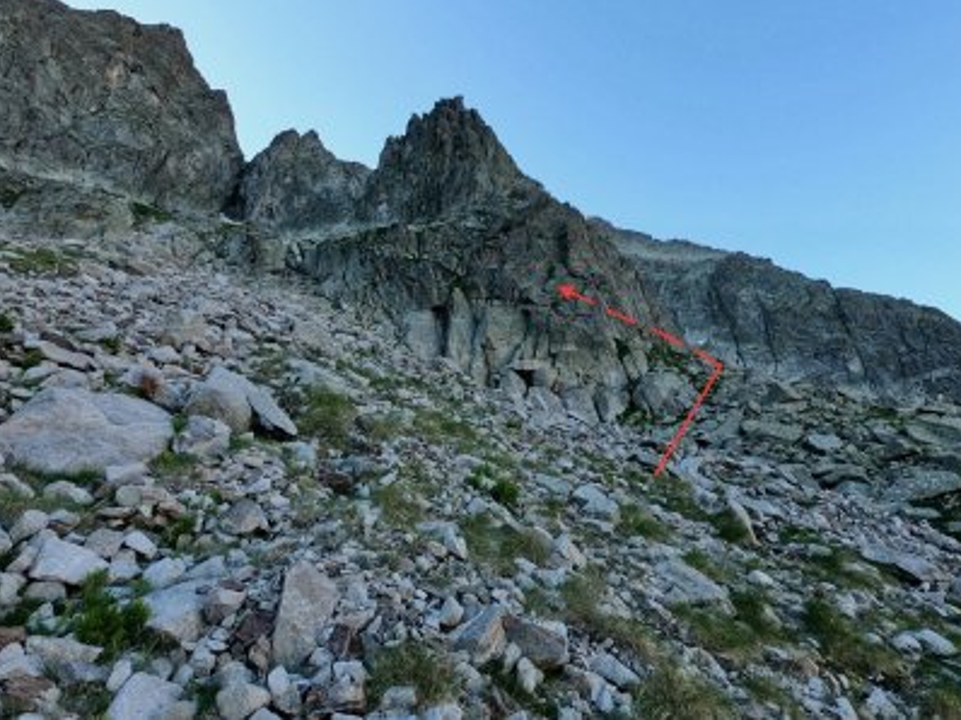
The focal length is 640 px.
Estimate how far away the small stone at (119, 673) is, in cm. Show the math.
Edges: (131, 659), (107, 689)
Physical span ≈ 33.7 cm
Span in pixels = √((131 - 107)² + (689 - 659)²) = 38 px
Depth = focal length · physical span / span in pixels = 640 · 33.7 / 38 = 567.6 cm
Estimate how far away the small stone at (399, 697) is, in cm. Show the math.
Edges: (380, 701), (418, 701)
Physical span ≈ 35.4 cm
Span in pixels = 418 - 380 = 38 px
Depth = focal length · physical span / span in pixels = 640 · 35.4 / 38 = 596.2 cm
